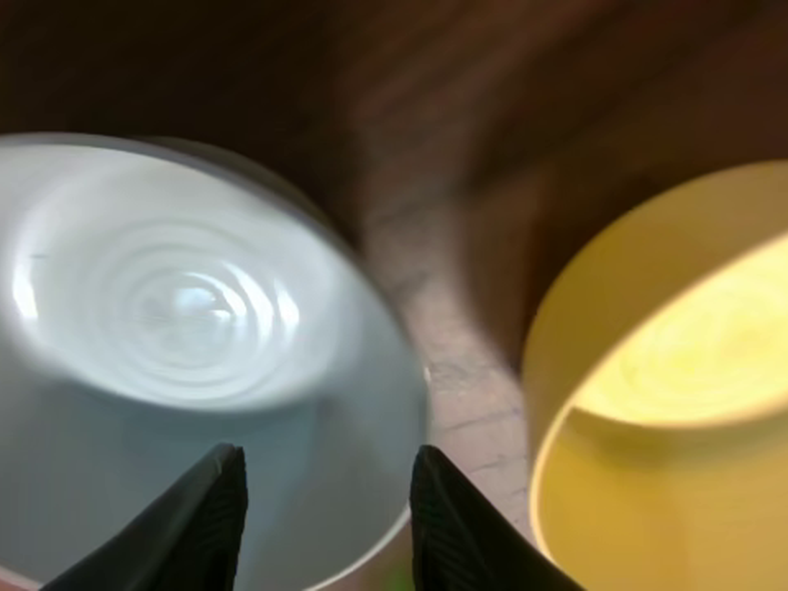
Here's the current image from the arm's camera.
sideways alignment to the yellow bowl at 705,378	Right: 11 centimeters.
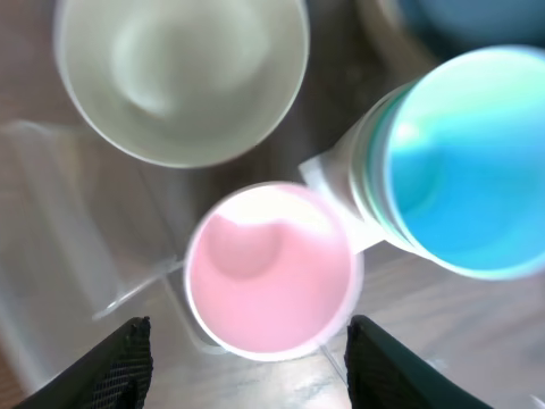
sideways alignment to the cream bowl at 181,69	Left: 3 centimeters.
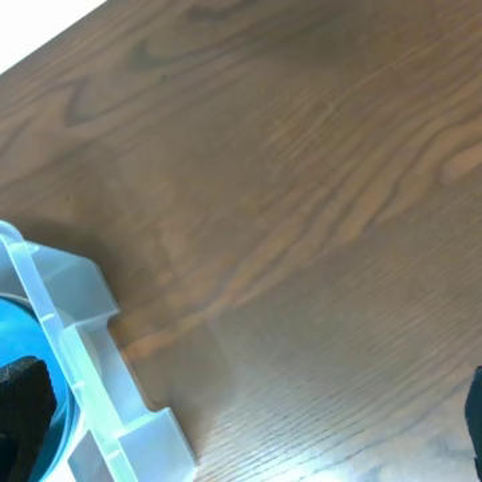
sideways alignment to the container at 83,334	Left: 14 centimeters.
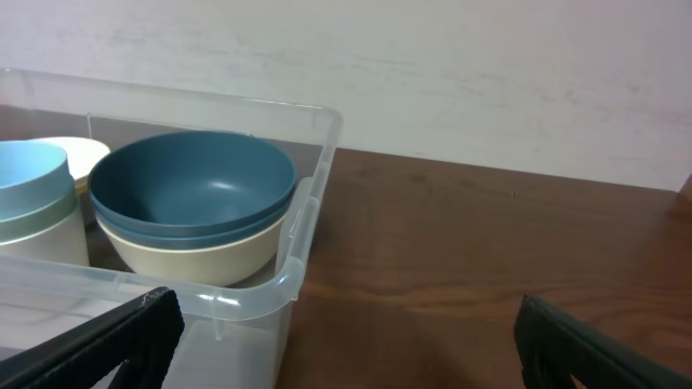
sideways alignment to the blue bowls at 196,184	Left: 16 centimeters.
